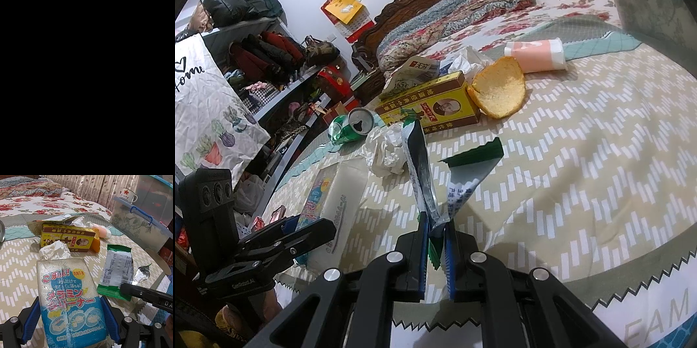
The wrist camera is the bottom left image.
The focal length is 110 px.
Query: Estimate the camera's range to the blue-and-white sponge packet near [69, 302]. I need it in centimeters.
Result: 9.4 cm
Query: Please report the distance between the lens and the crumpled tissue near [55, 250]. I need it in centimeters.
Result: 17.0 cm
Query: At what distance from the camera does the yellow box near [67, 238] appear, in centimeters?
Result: 23.0 cm
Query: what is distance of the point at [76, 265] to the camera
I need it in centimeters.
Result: 12.4 cm
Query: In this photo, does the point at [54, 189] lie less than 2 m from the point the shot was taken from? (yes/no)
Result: yes
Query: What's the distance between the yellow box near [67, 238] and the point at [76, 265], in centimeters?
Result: 12.3 cm
